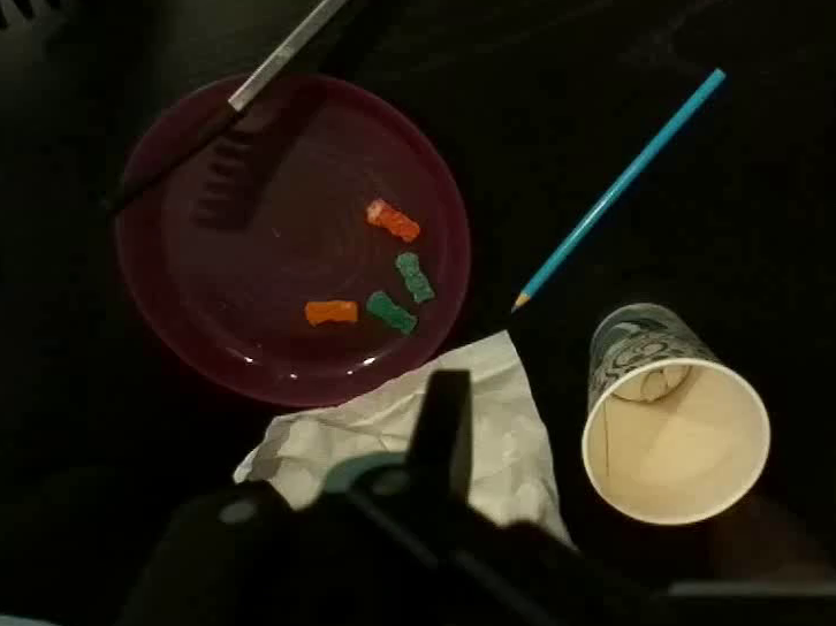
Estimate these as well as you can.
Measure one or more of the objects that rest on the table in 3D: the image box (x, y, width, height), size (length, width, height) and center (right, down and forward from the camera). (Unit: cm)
- paper cup: [583, 304, 187, 221]; [8.9, 8.8, 10.6]; [12.9, 4.6, 44.1] cm

